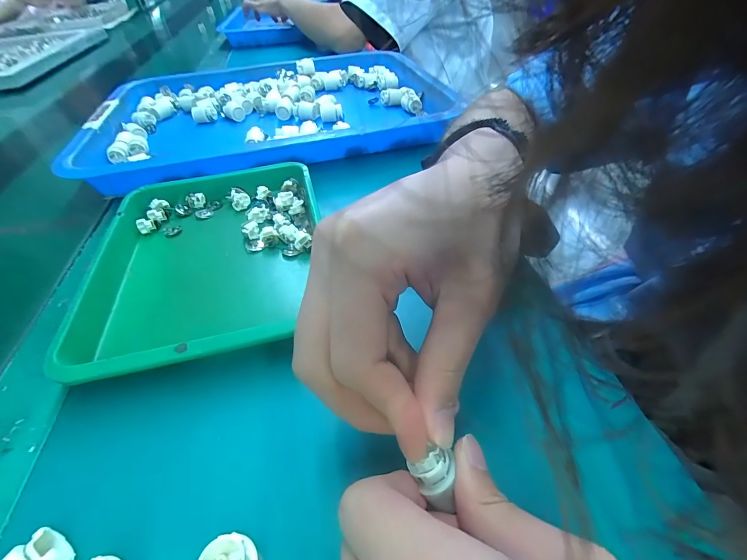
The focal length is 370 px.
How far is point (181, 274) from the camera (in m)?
0.268
